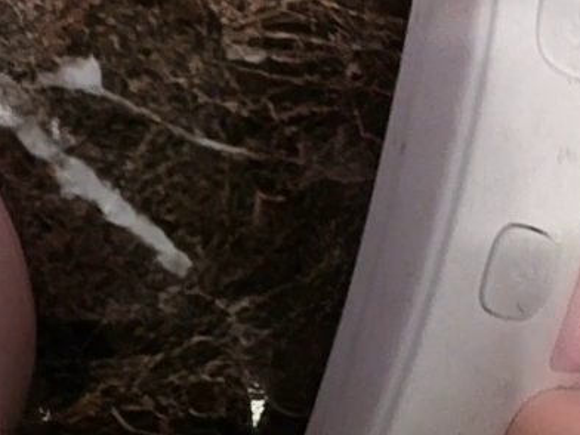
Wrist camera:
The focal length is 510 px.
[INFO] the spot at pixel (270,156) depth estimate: 9.5 centimeters
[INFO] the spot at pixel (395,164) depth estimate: 9.0 centimeters
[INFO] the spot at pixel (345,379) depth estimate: 9.2 centimeters
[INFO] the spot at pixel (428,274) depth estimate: 7.6 centimeters
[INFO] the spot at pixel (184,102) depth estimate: 8.9 centimeters
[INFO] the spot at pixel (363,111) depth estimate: 9.8 centimeters
